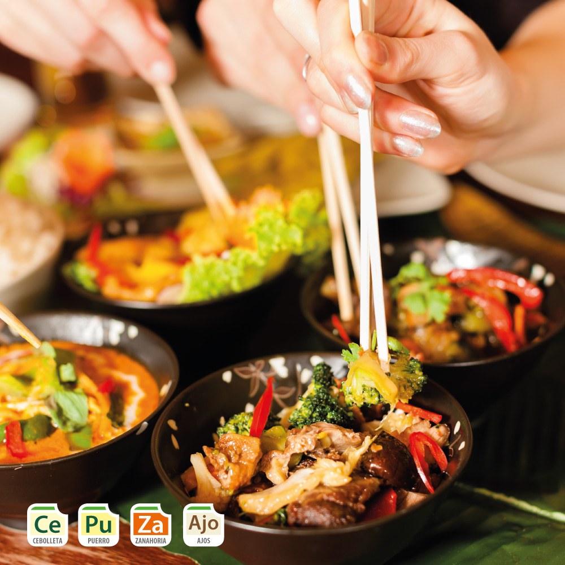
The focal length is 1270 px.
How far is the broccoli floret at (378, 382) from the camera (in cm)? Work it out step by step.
Endpoints: (344, 382), (425, 381)
Actual size ~ 3.0 cm
Size in the image = sqrt((425 - 344)**2 + (382 - 381)**2) = 81 px
Distance from the camera = focal length * actual size / size in the image = 1270 * 3.0 / 81 = 47.0 cm
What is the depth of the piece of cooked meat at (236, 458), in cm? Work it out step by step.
Endpoints: (205, 453), (261, 453)
Actual size ~ 2.1 cm
Size in the image = 261 - 205 = 56 px
Distance from the camera = focal length * actual size / size in the image = 1270 * 2.1 / 56 = 47.6 cm
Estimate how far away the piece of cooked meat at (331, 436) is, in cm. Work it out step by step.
Endpoints: (286, 438), (364, 437)
Actual size ~ 2.9 cm
Size in the image = sqrt((364 - 286)**2 + (438 - 437)**2) = 78 px
Distance from the camera = focal length * actual size / size in the image = 1270 * 2.9 / 78 = 47.2 cm
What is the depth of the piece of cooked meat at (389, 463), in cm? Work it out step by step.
Endpoints: (368, 447), (417, 476)
Actual size ~ 2.1 cm
Size in the image = sqrt((417 - 368)**2 + (476 - 447)**2) = 57 px
Distance from the camera = focal length * actual size / size in the image = 1270 * 2.1 / 57 = 46.8 cm
